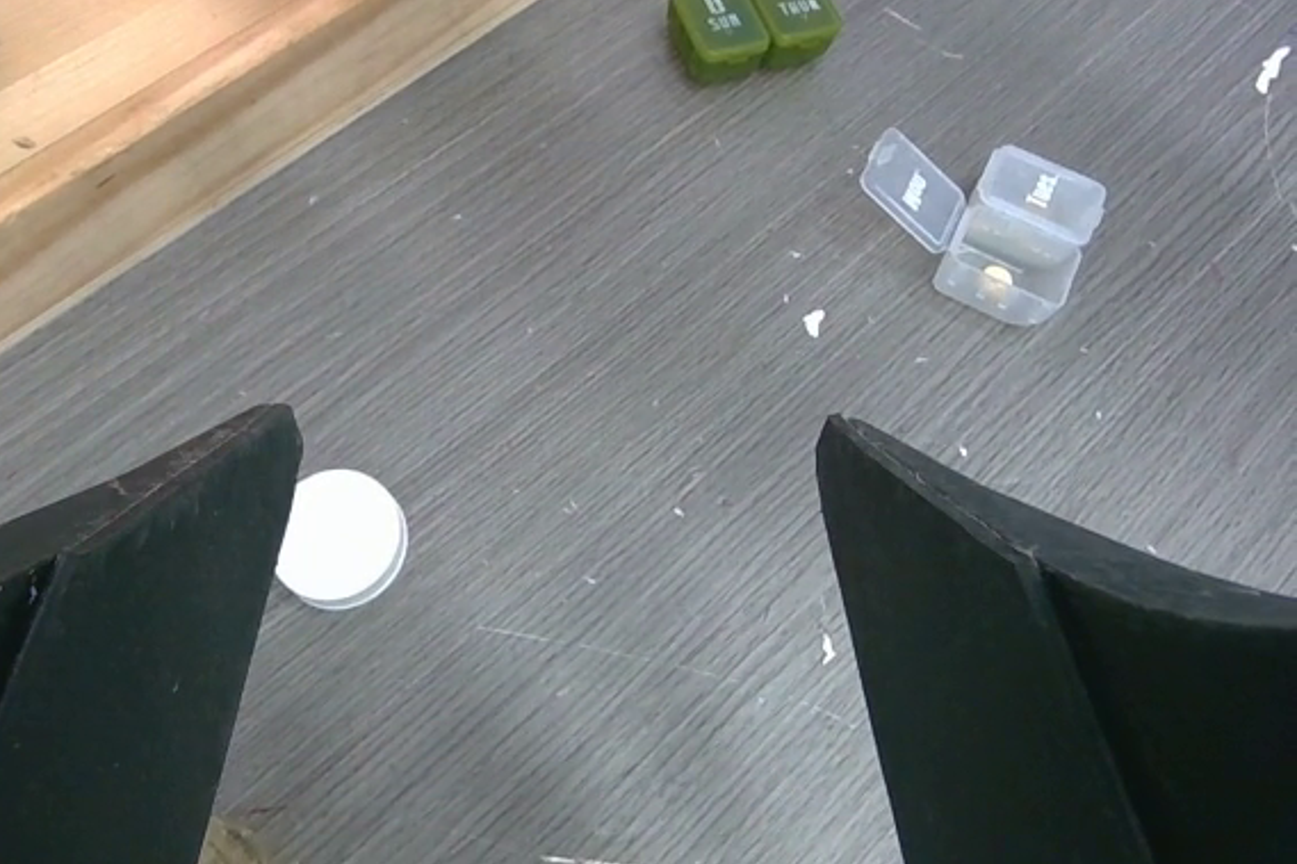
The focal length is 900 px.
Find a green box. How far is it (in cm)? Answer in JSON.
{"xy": [721, 39], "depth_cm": 33.2}
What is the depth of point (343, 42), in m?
0.309
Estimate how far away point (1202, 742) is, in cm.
6.2
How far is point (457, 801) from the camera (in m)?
0.238
